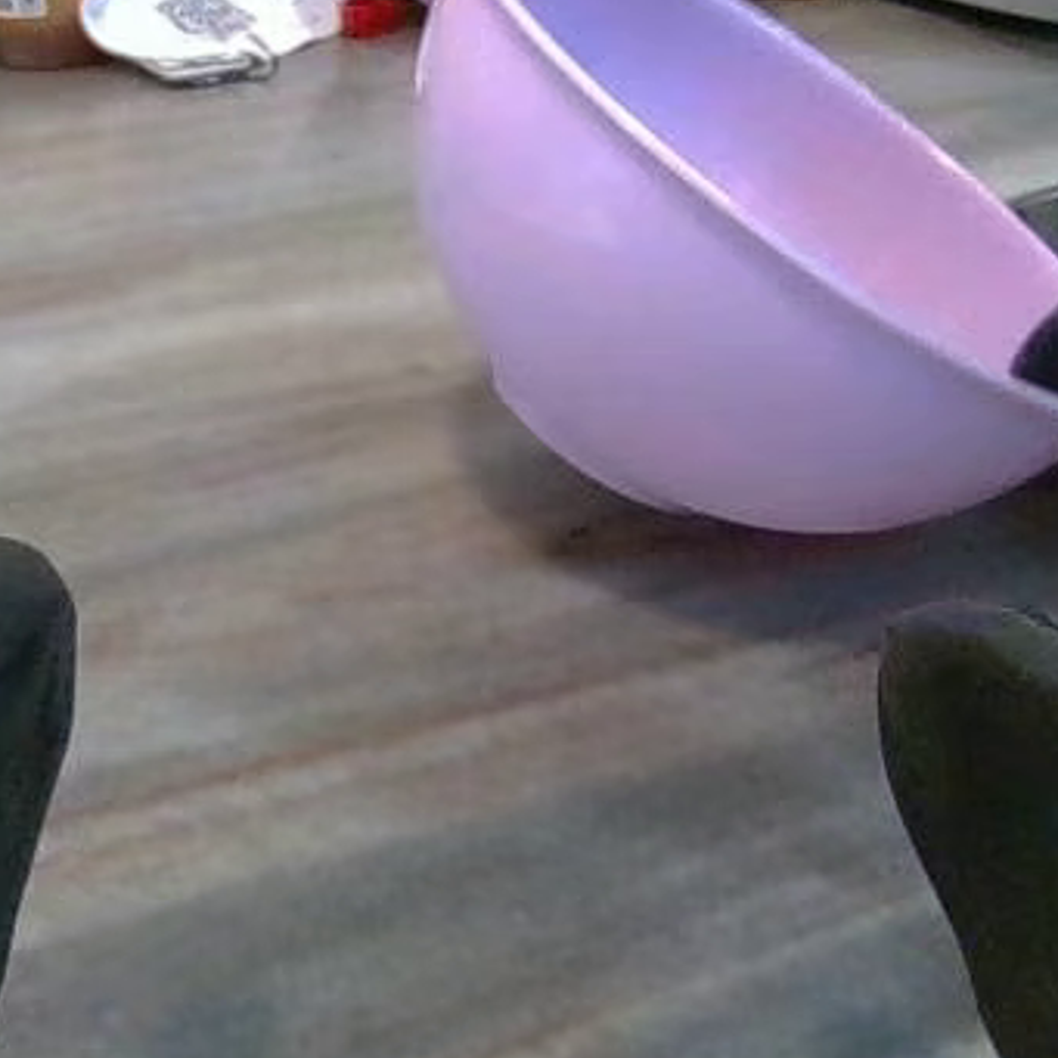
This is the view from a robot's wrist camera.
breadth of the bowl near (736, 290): 11.6 centimeters
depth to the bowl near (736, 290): 16.6 centimeters
